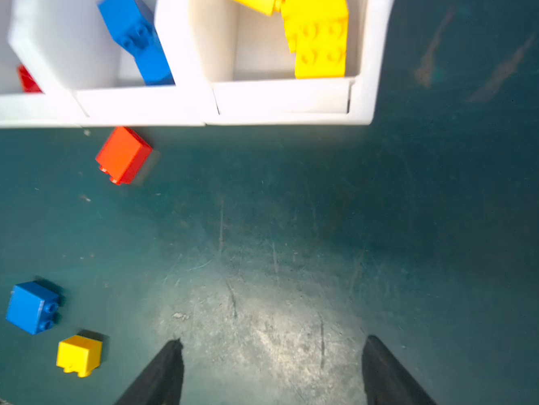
The blue brick located at (33, 305) lands on which side, left or right, if the image is flipped top-to-bottom?
Options: right | left
left
To hide the small yellow brick located at (79, 352), which half of the photo should you cover, the left or right?
Options: right | left
left
